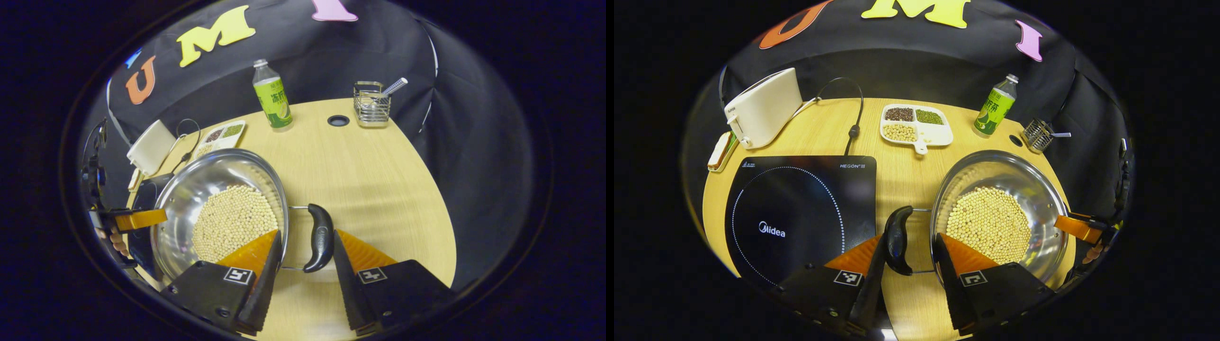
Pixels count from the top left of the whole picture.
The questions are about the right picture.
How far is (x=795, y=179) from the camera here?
0.502ft

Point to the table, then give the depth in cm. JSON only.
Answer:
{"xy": [903, 174], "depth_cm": 23.9}

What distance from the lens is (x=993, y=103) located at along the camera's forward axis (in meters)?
0.271

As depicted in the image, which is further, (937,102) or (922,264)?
(937,102)

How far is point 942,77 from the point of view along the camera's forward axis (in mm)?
436

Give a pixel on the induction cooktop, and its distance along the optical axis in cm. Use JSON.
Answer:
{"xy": [802, 213], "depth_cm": 13.1}

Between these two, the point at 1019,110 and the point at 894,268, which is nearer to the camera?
the point at 894,268

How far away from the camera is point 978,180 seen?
22.9cm

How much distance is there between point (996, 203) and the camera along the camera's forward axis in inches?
8.93

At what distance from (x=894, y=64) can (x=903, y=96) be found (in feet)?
0.483

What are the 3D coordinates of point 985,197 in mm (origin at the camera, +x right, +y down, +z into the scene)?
(116, 47, 229)

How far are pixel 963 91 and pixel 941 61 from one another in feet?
0.517

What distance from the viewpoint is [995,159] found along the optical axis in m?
0.209

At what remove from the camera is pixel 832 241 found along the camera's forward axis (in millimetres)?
122

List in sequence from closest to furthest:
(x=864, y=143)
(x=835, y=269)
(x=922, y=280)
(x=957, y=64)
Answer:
(x=835, y=269) → (x=922, y=280) → (x=864, y=143) → (x=957, y=64)

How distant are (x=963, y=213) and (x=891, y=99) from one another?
0.392m

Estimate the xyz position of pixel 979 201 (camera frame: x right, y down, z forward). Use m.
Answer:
(0.103, 0.053, 0.223)

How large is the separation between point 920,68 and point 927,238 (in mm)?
557

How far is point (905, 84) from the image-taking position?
45.8 cm
